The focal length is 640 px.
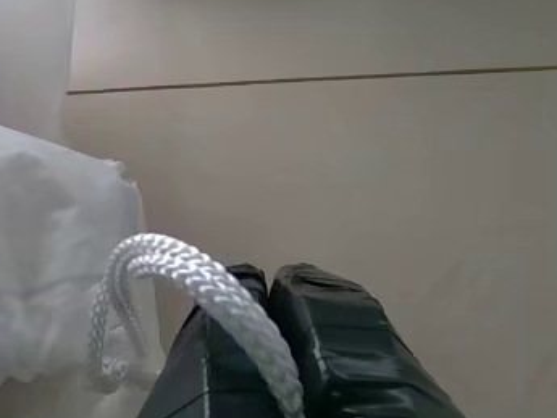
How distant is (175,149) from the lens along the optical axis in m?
0.21

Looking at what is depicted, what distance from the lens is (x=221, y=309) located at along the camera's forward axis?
6.8 centimetres

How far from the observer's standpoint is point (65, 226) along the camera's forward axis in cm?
11.2

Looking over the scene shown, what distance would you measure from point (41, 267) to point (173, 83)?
0.442 feet

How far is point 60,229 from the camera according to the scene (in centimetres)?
11.1

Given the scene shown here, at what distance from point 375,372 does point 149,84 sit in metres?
0.18

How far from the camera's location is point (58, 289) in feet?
0.35

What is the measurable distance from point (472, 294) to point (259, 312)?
119 millimetres

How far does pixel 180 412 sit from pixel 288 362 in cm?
1.2

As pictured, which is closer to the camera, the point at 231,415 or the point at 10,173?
the point at 231,415

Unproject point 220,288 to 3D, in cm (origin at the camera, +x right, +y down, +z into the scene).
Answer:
(-0.7, 0.9, 7.1)

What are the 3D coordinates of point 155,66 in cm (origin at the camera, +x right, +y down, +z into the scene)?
(-4.6, -5.3, 23.5)

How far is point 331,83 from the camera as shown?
22.6 centimetres

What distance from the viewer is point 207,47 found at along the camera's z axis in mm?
241

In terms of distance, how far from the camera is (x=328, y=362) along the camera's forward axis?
0.208 ft

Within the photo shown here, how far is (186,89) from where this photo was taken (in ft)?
0.74

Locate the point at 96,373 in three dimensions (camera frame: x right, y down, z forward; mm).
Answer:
(-30, 27, 101)

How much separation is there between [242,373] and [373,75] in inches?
7.08
